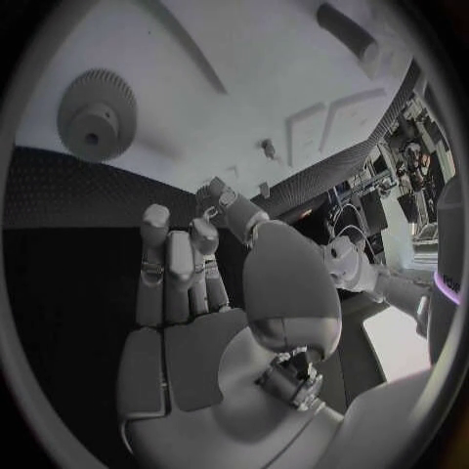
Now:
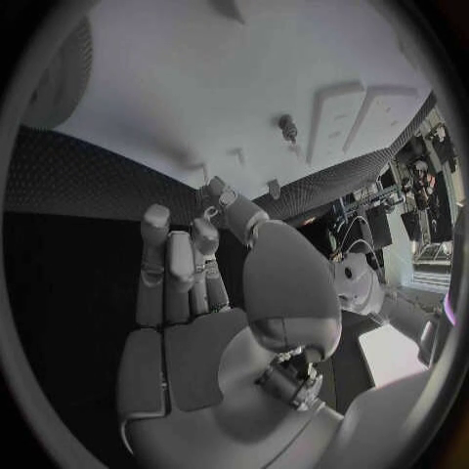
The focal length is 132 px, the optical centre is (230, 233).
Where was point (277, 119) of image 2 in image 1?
[259, 143]
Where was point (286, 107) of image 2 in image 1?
[266, 134]
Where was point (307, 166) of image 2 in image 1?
[290, 168]
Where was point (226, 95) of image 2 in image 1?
[223, 135]
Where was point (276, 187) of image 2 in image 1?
[266, 188]
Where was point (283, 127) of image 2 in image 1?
[265, 148]
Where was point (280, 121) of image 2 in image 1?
[262, 144]
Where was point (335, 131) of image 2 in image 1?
[308, 141]
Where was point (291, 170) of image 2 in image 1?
[277, 173]
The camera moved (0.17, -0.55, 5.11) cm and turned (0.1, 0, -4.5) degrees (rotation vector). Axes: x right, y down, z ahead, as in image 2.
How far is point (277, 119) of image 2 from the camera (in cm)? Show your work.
Same point in image 1: (259, 143)
Lens distortion: too large to triangulate
Estimated depth: about 9.8 cm
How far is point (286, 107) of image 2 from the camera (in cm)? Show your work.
Same point in image 1: (266, 134)
Lens distortion: too large to triangulate
Estimated depth: about 8.7 cm
